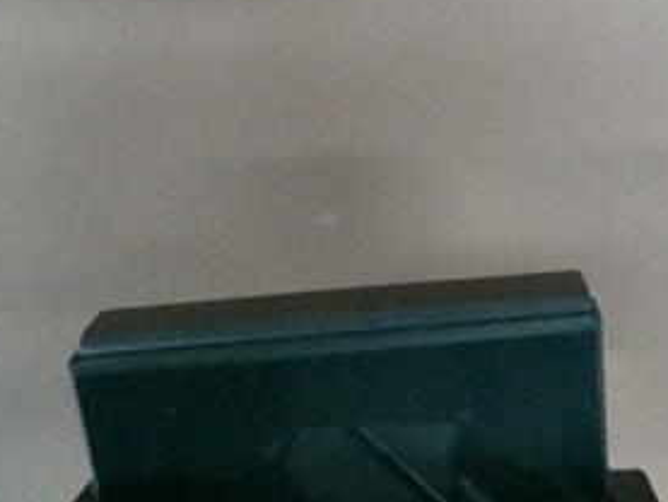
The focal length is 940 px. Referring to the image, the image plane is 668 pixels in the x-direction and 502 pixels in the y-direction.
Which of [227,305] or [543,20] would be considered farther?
[543,20]

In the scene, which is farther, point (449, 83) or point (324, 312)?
point (449, 83)

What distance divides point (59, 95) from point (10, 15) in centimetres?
2.1

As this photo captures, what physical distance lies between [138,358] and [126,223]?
0.363 ft

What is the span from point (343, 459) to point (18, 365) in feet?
0.500

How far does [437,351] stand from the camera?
0.125m

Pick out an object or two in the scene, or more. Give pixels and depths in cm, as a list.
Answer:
- black phone (343, 445): 13.1 cm

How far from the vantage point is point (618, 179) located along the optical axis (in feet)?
0.697

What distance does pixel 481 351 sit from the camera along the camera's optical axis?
125 millimetres

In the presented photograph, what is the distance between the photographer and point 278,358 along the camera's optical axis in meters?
0.127

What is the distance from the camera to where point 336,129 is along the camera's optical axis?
0.710ft

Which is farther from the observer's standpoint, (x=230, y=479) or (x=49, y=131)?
(x=49, y=131)

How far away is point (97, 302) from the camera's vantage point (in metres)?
0.247

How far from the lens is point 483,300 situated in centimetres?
12.8

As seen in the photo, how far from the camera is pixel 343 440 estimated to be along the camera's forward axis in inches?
5.15

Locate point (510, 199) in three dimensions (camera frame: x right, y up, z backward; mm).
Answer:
(42, 12, -218)

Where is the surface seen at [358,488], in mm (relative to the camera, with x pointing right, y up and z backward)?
(4, -33, -133)

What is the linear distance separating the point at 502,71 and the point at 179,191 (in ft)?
0.271
